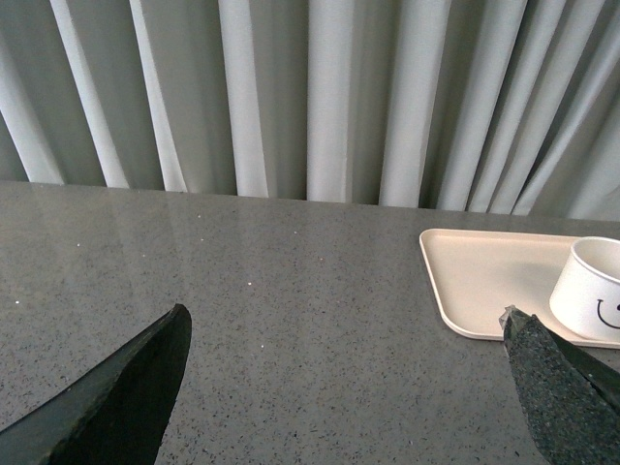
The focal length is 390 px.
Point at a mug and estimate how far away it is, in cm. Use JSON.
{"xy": [591, 289], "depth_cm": 39.7}
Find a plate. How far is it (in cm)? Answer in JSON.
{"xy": [484, 281], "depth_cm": 50.3}
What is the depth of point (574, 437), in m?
0.075
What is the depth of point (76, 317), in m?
0.435
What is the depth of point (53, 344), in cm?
40.1
